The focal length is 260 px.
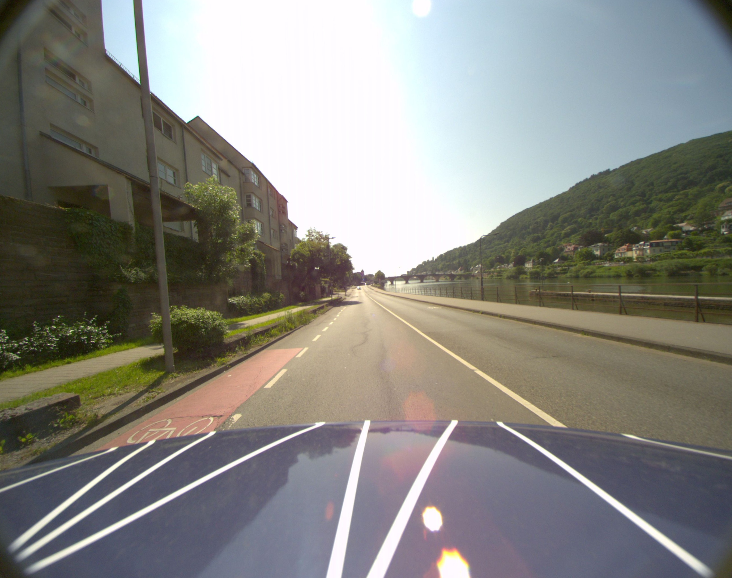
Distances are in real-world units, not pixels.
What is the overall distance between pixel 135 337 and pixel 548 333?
13605 mm

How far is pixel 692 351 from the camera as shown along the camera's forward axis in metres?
5.26

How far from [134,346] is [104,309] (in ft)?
4.68

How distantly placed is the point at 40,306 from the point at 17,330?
1.15m

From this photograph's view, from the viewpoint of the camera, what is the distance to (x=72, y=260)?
24.5 ft

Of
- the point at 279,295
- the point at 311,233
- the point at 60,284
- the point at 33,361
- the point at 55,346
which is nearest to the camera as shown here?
the point at 33,361

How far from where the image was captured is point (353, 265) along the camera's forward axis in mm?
33185

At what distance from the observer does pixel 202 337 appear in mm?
5736

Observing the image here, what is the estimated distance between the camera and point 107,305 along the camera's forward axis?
7.77 m

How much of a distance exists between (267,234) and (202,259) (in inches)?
740

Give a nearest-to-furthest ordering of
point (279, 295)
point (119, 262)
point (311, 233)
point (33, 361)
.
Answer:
point (33, 361) < point (119, 262) < point (279, 295) < point (311, 233)

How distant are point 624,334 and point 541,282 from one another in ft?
235

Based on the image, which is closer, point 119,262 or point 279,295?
point 119,262

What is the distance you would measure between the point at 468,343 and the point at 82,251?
11.6 m

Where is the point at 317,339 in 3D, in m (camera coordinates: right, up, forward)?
(-1.70, -1.80, 9.16)

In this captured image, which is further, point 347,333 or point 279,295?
point 279,295

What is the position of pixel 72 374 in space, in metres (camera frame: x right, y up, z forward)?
(-5.93, -1.73, 5.24)

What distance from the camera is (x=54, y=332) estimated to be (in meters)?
6.04

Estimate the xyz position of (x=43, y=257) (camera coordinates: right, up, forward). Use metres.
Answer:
(-8.38, 0.80, 6.77)

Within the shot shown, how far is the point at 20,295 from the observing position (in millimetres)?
6283

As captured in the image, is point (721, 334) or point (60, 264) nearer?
point (721, 334)

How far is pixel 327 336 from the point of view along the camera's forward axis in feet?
31.9

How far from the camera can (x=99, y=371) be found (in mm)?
5362
